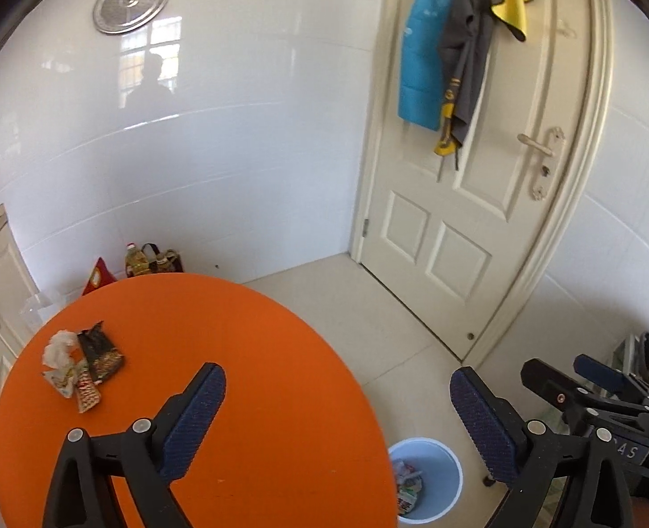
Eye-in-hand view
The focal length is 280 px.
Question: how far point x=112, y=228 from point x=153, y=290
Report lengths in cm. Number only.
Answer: 83.0

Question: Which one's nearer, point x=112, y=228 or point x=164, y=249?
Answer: point x=112, y=228

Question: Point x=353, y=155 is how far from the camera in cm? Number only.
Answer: 136.5

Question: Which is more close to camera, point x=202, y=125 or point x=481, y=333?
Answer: point x=202, y=125

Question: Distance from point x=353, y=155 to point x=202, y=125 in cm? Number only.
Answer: 77.6

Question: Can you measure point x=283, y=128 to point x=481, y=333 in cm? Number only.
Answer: 123.5

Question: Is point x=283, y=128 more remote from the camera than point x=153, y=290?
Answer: Yes

